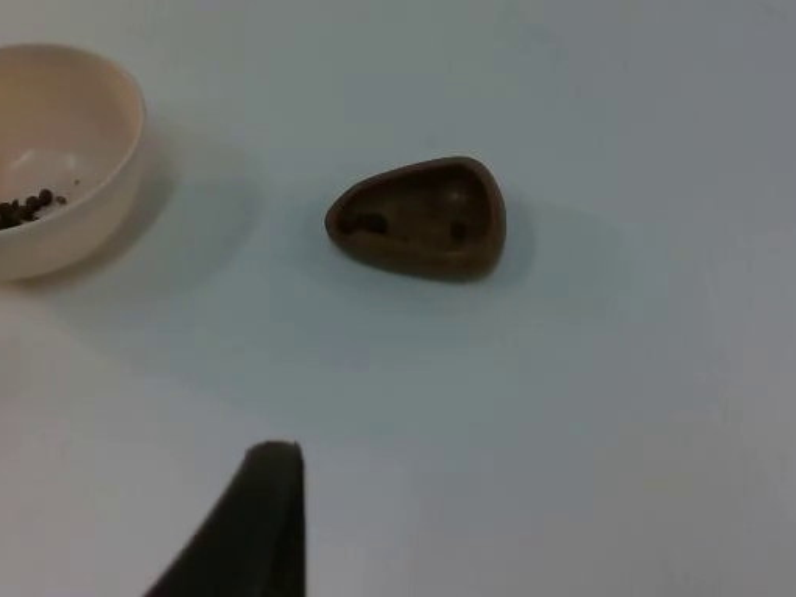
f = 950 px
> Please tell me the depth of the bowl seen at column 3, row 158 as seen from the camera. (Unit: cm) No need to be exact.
55 centimeters
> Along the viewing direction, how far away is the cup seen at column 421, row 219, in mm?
516 millimeters
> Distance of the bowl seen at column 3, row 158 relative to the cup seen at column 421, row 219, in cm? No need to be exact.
25 centimeters
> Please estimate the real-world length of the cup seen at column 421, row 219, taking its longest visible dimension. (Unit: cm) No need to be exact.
9 centimeters
